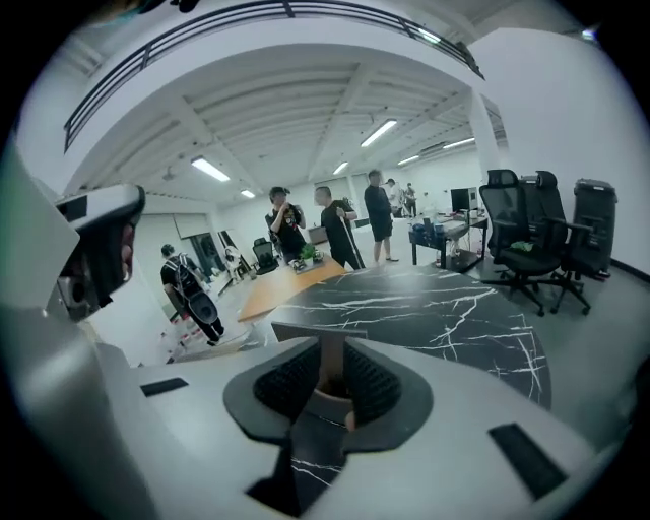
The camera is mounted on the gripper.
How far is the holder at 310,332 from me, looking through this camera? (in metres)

Looks like 0.227 m.

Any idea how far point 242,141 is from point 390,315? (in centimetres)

Close to 333.8 cm.

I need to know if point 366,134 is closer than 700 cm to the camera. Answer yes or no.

Yes

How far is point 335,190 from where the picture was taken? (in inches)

201.9 in.

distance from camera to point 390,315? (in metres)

The camera is 0.425 m from point 390,315.

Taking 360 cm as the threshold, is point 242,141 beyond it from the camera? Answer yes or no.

No

